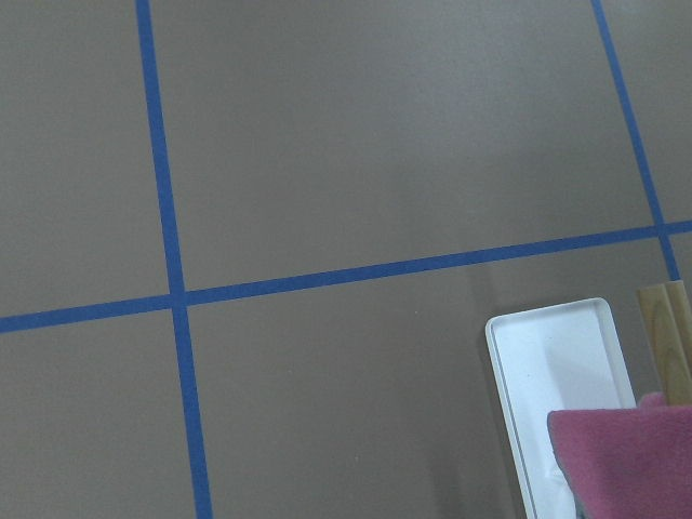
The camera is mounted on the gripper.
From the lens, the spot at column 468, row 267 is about 39.2 centimeters away.
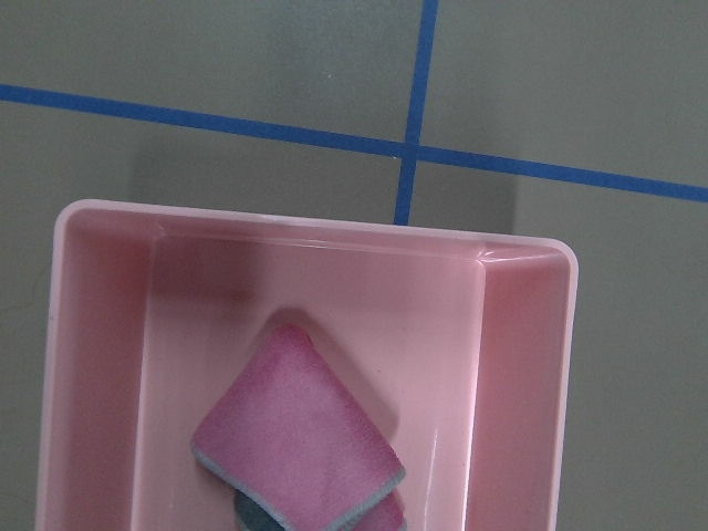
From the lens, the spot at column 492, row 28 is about 34.6 centimeters away.
